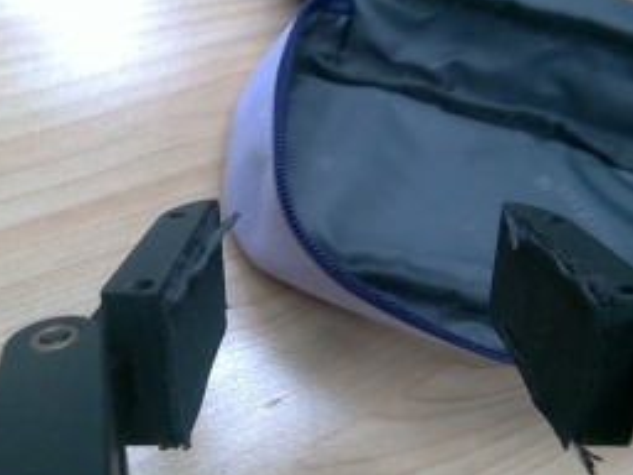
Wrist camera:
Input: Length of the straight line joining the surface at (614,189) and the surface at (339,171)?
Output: roughly 124 mm
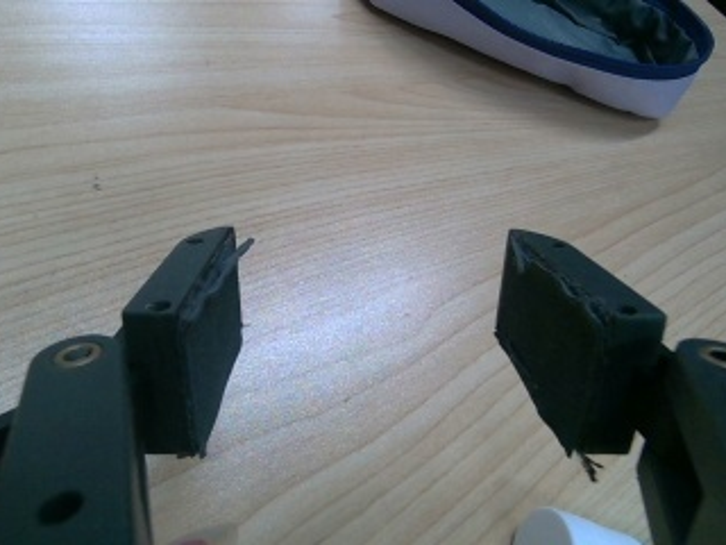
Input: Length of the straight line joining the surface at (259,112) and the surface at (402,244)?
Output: roughly 79 mm
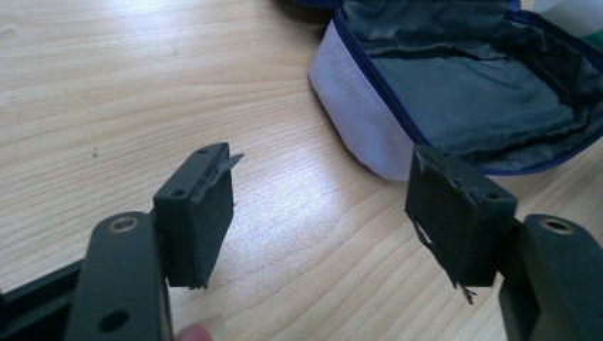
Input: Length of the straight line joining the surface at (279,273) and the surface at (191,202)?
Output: roughly 75 mm
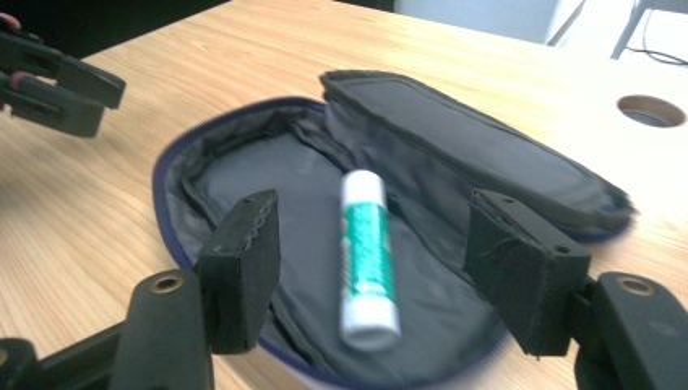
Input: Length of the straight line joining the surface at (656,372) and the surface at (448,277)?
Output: roughly 143 mm
